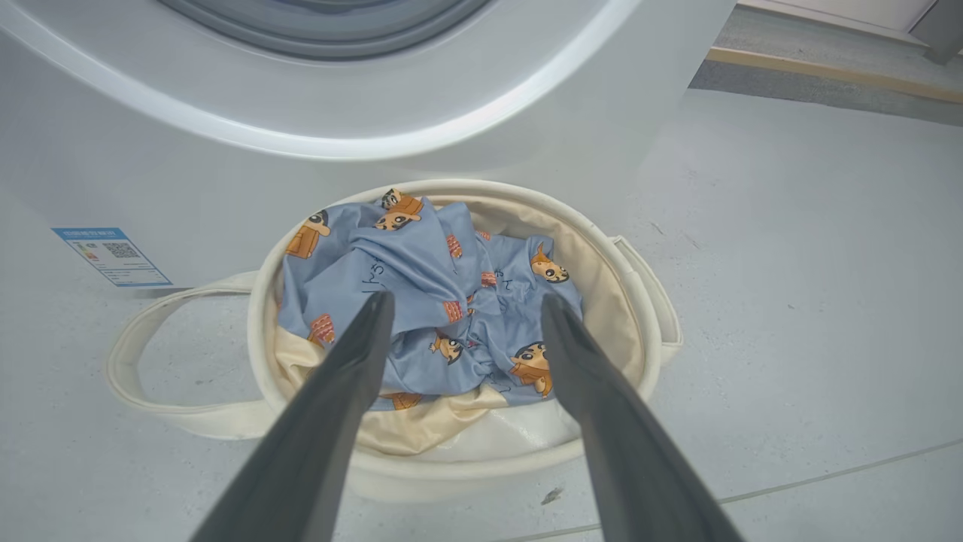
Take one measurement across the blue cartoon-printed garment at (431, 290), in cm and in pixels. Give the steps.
True size ~ 17.5 cm
Edges: (409, 406), (448, 205)
Apparent size = sqrt((448 - 409)**2 + (406 - 205)**2) = 205 px
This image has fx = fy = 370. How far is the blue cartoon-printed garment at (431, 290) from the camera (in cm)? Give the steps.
Distance = focal length * true size / apparent size = 370 * 17.5 / 205 = 31.6 cm
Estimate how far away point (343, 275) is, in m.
0.28
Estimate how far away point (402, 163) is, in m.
0.35
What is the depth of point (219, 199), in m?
0.35
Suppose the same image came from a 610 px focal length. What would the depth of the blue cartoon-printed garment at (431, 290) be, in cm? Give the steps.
Distance = focal length * true size / apparent size = 610 * 17.5 / 205 = 52.1 cm
